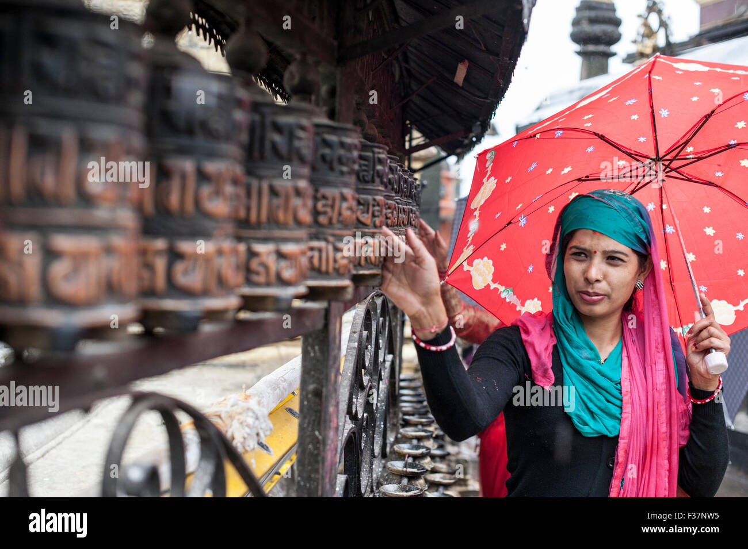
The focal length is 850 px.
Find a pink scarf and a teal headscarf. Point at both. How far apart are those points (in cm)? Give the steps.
Pink scarf: pixel (640, 391), depth ≈ 151.7 cm
Teal headscarf: pixel (568, 321), depth ≈ 157.2 cm
Offset in the image plane ≈ 16.8 cm
Depth offset = 157.2 − 151.7 = 5.5 cm
Total distance = √(offset in the image plane² + depth offset²) = √(16.8² + 5.5²) = 17.7 cm
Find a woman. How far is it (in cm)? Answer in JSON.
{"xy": [582, 365], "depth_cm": 153.6}
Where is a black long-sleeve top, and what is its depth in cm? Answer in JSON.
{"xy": [550, 426], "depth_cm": 149.8}
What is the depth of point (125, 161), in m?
0.786
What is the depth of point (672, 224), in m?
1.861
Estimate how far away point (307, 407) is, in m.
1.202
